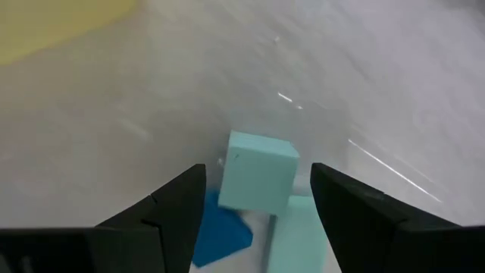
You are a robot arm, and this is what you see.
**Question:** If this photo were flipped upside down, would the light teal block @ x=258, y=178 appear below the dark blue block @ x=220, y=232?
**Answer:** yes

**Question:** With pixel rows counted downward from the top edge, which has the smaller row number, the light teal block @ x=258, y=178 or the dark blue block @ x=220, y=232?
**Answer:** the light teal block

